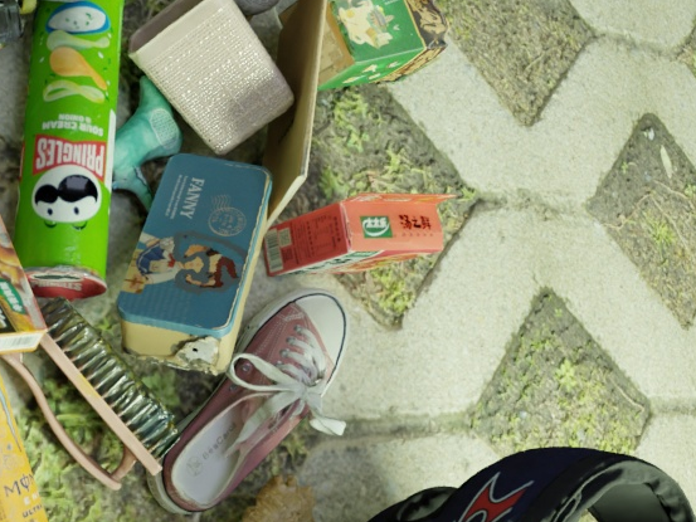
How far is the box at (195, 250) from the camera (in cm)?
86.8
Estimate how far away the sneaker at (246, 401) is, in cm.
90.1
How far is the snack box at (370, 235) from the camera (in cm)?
96.7
